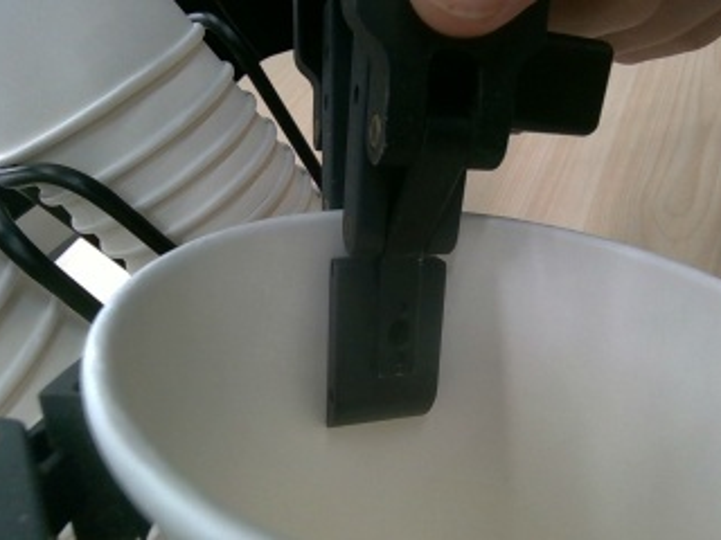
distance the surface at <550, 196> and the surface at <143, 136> Close to 0.176 m.
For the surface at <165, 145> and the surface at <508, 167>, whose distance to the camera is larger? That's the surface at <508, 167>.
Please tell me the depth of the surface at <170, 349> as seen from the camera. The camera is 0.076 m from the surface at <170, 349>.
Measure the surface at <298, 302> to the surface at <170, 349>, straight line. Looks like 0.026 m.
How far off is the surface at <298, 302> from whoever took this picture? 0.095 m.
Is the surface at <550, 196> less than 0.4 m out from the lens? yes
